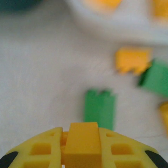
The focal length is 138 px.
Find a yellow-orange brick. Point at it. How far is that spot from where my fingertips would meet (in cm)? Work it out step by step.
Where the fingertips would meet: at (81, 136), depth ≈ 9.3 cm
Yellow-orange brick: at (82, 148), depth ≈ 6.3 cm
Ahead = object depth - fingertip depth = 6.3 - 9.3 = -3.0 cm
Right of the fingertips ≈ 0.1 cm
Down from the fingertips ≈ -0.5 cm
Straight-line distance = sqrt(ahead^2 + right^2 + down^2) = sqrt((-3.0)^2 + 0.1^2 + (-0.5)^2) = 3.0 cm
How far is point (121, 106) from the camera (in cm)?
15.6
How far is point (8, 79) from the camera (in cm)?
14.9
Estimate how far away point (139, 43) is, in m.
0.153
